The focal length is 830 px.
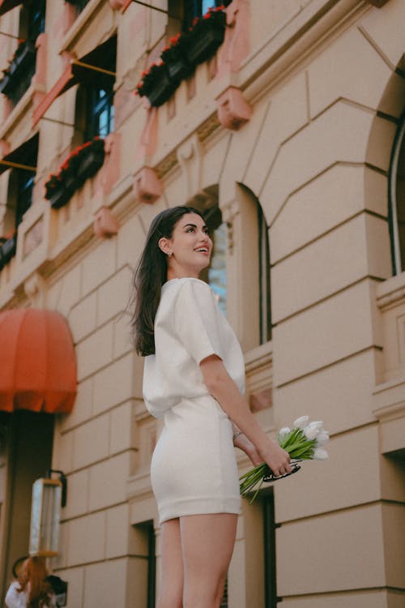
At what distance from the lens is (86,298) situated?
1175cm

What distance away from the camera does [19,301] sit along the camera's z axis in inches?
572

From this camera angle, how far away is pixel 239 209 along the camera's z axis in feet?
27.6

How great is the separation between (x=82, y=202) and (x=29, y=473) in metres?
4.80

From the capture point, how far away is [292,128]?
7637 millimetres

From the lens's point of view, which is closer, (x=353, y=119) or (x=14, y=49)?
(x=353, y=119)

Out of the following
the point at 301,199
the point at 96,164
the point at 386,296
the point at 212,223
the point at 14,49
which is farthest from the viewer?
the point at 14,49

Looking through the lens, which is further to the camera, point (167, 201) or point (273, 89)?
point (167, 201)

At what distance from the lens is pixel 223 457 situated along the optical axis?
2852 mm

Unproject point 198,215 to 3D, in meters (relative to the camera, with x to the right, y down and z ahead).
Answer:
(-0.02, -0.37, 3.49)

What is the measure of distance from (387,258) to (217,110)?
121 inches

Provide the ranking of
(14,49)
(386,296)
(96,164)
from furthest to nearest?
(14,49)
(96,164)
(386,296)

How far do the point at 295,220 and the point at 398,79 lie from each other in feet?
4.83

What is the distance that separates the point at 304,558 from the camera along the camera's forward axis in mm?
6406

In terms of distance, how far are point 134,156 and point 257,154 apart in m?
3.05

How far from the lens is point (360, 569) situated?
19.0 ft

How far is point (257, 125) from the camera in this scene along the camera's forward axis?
825 cm

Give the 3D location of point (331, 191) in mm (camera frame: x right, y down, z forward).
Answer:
(1073, -932, 6910)

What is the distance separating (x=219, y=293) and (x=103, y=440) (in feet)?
8.52

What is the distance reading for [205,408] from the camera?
2977mm

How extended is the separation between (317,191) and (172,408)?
14.3 ft

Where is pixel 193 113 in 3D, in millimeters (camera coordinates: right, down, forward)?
(-96, -2138, 9359)

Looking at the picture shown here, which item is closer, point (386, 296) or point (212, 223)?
point (386, 296)
